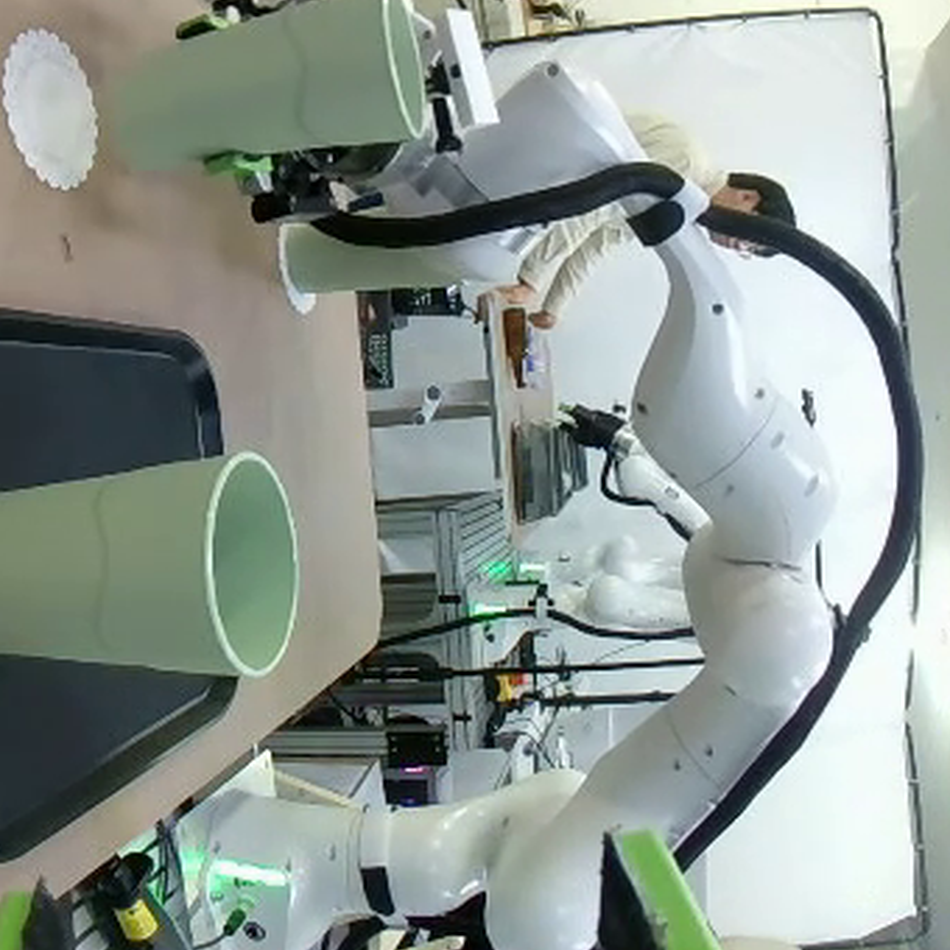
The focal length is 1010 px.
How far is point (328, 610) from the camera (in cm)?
104.5
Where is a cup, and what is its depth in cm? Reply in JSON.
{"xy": [166, 565], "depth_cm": 35.3}
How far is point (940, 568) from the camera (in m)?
3.600
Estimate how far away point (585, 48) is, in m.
3.196
